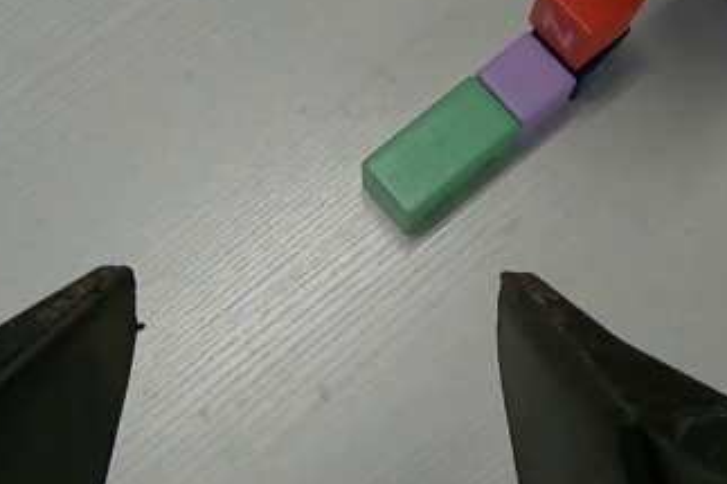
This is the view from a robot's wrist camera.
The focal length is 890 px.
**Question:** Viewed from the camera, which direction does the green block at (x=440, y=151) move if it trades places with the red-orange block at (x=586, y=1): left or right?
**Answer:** right

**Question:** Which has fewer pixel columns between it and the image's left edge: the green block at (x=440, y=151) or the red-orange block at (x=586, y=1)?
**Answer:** the green block

